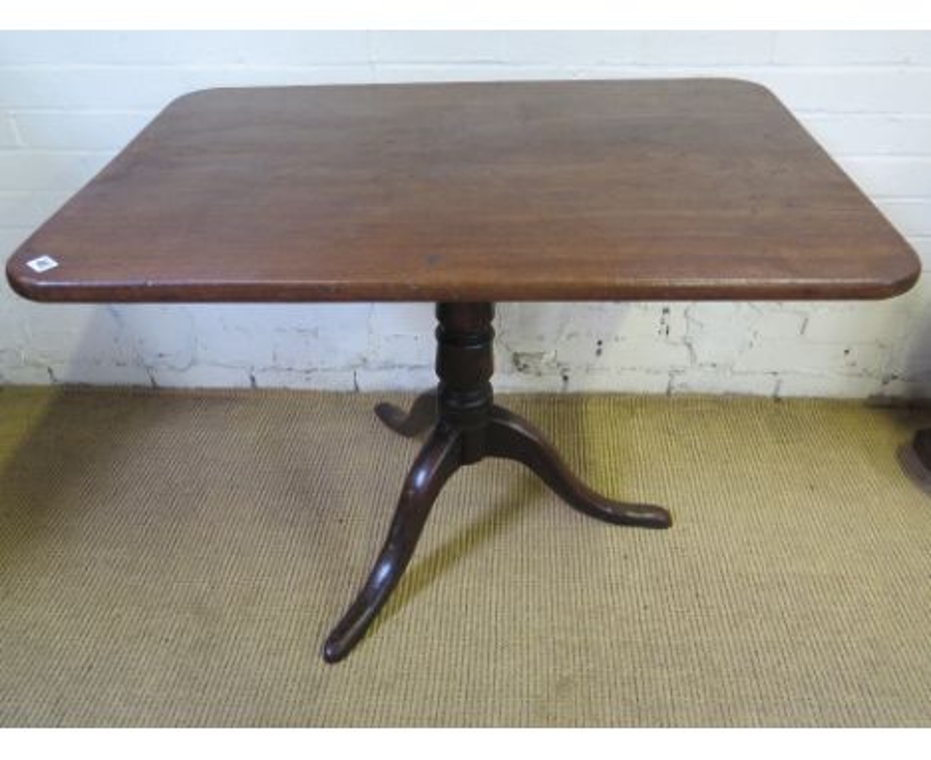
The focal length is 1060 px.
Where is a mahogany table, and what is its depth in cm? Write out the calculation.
Pixel: (468, 231)
Endpoints: (14, 255), (882, 223)
Size in the image = sqrt((882 - 14)^2 + (255 - 223)^2) = 869 px
Physical size: about 105.4 cm
Distance = focal length * physical size / size in the image = 1060 * 105.4 / 869 = 128.6 cm
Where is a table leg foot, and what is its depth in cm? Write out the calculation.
Pixel: (398, 538)
Endpoints: (337, 661), (454, 430)
Size in the image = sqrt((454 - 337)^2 + (661 - 430)^2) = 259 px
Physical size: about 40.0 cm
Distance = focal length * physical size / size in the image = 1060 * 40.0 / 259 = 163.7 cm
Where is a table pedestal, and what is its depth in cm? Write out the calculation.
Pixel: (456, 450)
Endpoints: (333, 661), (492, 307)
Size in the image = sqrt((492 - 333)^2 + (661 - 307)^2) = 388 px
Physical size: about 60.0 cm
Distance = focal length * physical size / size in the image = 1060 * 60.0 / 388 = 163.9 cm
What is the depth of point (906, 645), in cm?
161.7
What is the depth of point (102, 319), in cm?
206.3
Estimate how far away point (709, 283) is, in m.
1.144
